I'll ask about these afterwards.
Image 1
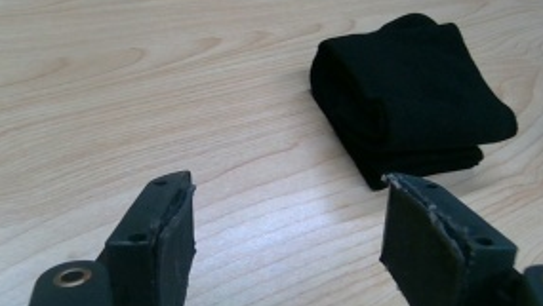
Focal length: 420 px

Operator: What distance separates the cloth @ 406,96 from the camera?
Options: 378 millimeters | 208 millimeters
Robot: 208 millimeters
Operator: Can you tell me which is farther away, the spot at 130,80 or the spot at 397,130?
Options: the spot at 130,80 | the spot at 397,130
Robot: the spot at 130,80
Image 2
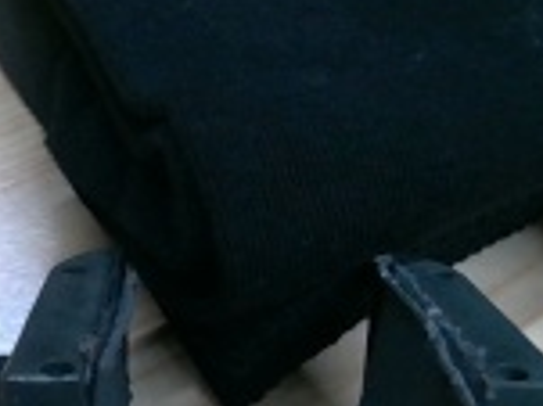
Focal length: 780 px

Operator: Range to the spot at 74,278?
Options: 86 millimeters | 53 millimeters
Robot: 86 millimeters
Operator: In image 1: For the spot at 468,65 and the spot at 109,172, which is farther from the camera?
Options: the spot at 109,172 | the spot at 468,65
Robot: the spot at 468,65
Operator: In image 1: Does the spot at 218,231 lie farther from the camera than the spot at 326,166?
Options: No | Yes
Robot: No
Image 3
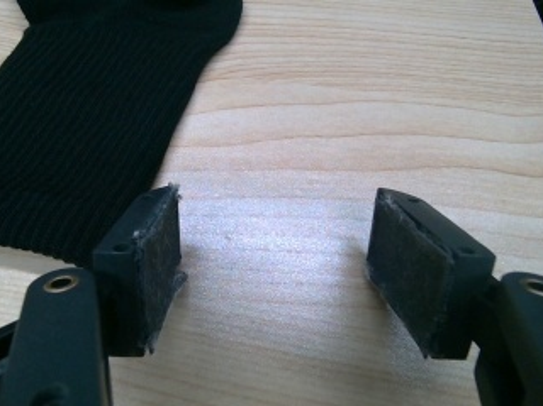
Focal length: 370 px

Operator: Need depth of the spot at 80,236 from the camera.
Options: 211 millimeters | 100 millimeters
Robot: 100 millimeters
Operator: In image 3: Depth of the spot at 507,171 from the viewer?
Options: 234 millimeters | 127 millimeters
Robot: 127 millimeters
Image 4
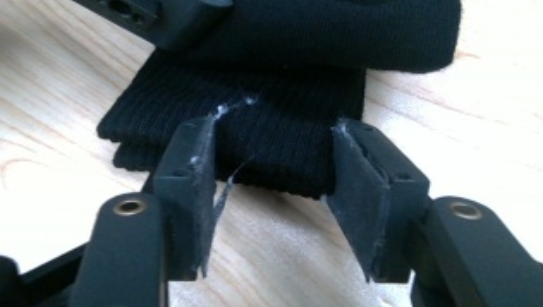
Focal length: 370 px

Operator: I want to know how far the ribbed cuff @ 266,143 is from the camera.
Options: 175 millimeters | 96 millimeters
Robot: 96 millimeters
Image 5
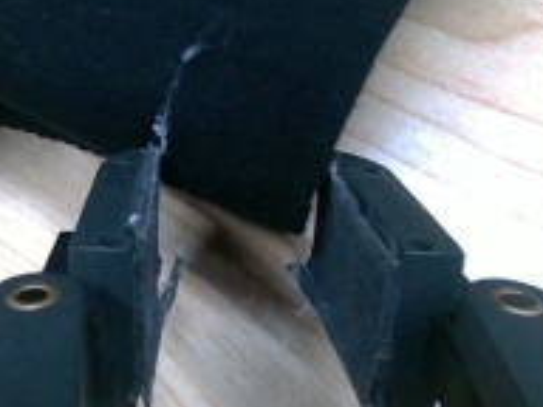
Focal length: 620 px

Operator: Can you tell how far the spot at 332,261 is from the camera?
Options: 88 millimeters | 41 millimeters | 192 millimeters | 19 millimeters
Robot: 88 millimeters
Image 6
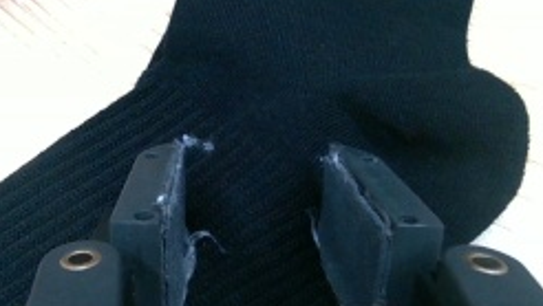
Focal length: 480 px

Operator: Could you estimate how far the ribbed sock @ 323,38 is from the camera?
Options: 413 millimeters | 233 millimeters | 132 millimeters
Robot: 132 millimeters
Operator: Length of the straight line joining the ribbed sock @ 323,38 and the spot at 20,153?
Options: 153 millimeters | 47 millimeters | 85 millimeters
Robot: 85 millimeters
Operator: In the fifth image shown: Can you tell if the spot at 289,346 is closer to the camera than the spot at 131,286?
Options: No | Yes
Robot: No
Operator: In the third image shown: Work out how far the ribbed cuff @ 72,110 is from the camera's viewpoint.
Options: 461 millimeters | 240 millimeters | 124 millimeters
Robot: 124 millimeters
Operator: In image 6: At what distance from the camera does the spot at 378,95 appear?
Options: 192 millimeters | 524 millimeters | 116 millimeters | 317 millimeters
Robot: 116 millimeters
